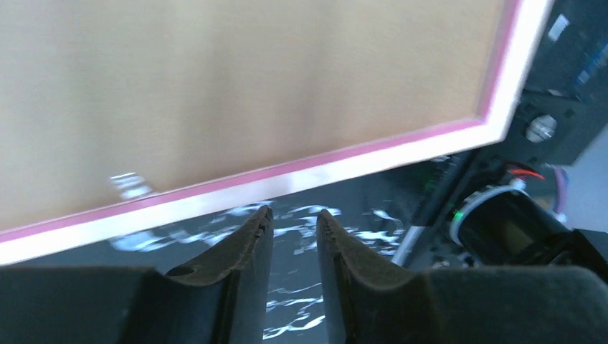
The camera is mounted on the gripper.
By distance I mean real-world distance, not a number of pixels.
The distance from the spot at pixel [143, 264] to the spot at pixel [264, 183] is 11.0 centimetres.
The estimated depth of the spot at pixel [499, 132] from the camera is 21.7 centimetres.
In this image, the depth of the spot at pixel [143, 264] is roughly 21.3 centimetres.
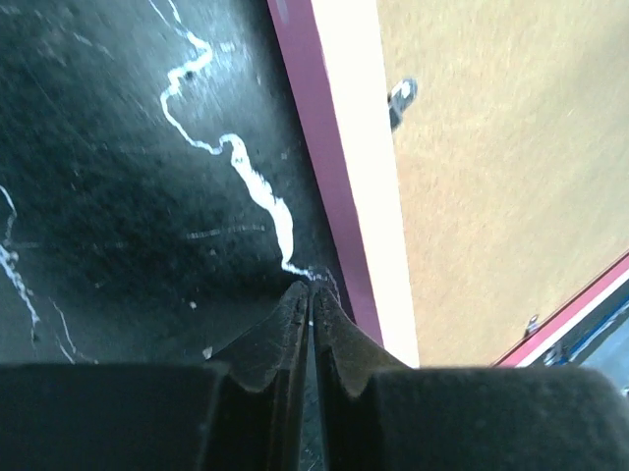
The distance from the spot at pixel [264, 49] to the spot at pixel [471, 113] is 7.5 centimetres.
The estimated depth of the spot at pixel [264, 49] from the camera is 10.1 centimetres.
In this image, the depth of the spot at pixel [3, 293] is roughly 9.6 centimetres.
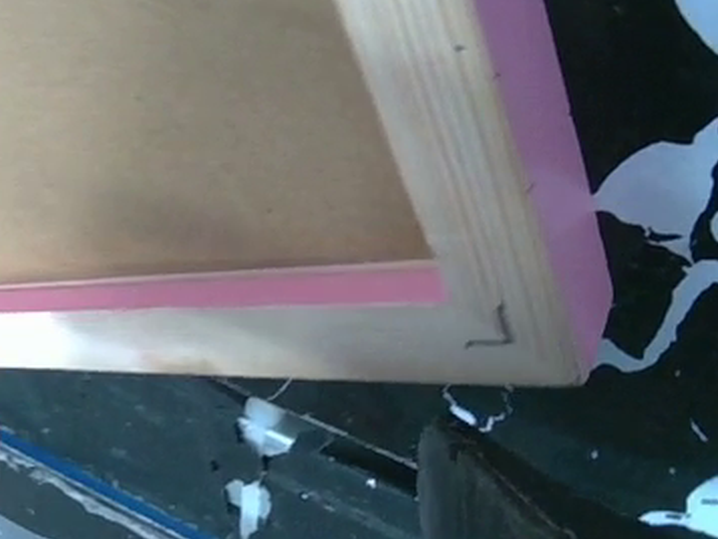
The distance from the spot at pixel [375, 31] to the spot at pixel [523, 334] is 4.5 centimetres.
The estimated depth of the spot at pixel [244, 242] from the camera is 14.3 centimetres.
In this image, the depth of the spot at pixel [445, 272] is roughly 11.4 centimetres.
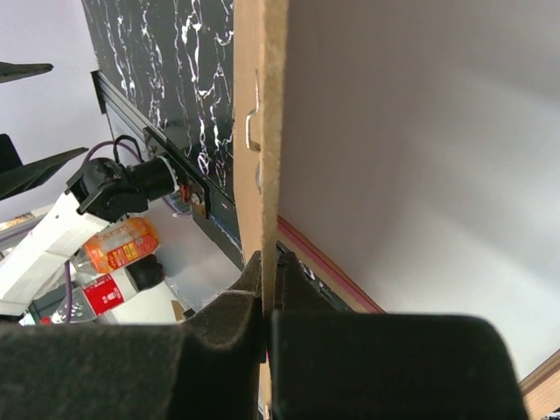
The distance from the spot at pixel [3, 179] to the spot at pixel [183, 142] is 24.5 centimetres.
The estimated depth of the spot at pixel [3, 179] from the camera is 35.8 centimetres.
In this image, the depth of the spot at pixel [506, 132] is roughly 20.3 centimetres.
